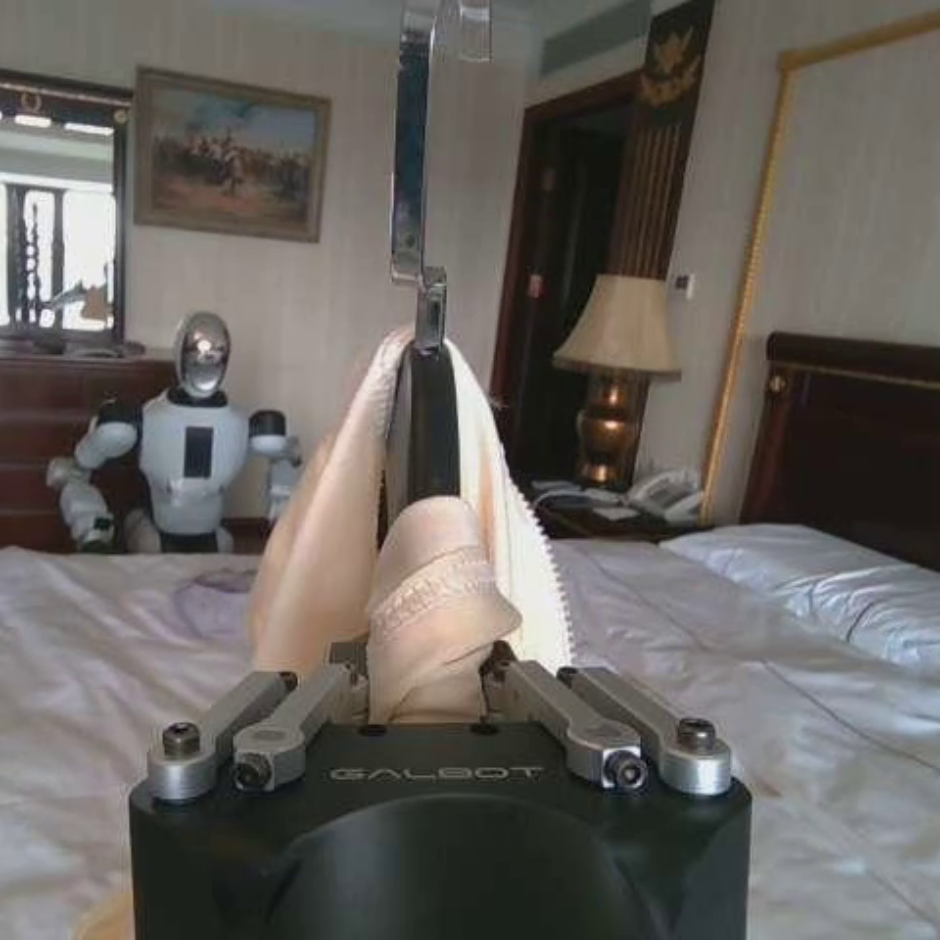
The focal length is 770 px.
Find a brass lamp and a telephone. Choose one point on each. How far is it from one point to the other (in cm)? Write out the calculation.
Brass lamp: at (617, 343), depth ≈ 252.8 cm
Telephone: at (670, 494), depth ≈ 244.6 cm
Difference in the image plane ≈ 51.4 cm
Depth difference = 252.8 − 244.6 = 8.2 cm
Distance = √(difference in the image plane² + depth difference²) = √(51.4² + 8.2²) = 52.0 cm
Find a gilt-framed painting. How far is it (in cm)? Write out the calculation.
Pixel: (232, 155)
Edge pixels: (138, 146), (323, 164)
Apparent size = √((323 − 138)² + (164 − 146)²) = 186 px
Physical size ≈ 78.6 cm
Distance from the camera = focal length × physical size ÷ apparent size = 770 × 78.6 ÷ 186 = 325.4 cm
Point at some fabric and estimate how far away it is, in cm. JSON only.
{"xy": [919, 617], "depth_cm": 155.6}
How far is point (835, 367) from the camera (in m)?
2.067
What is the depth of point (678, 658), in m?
1.286
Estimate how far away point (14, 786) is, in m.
0.882
